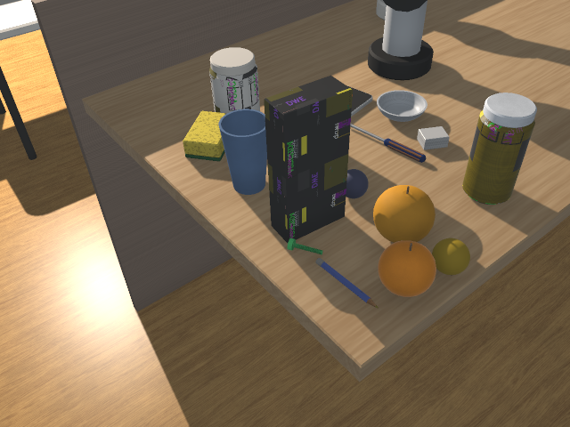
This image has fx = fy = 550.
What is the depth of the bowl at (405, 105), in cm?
87.6
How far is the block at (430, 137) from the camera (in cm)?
80.7
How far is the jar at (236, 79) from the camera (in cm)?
84.3
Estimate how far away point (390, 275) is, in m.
0.596
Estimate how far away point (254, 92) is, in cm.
86.0
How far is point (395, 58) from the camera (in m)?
0.974
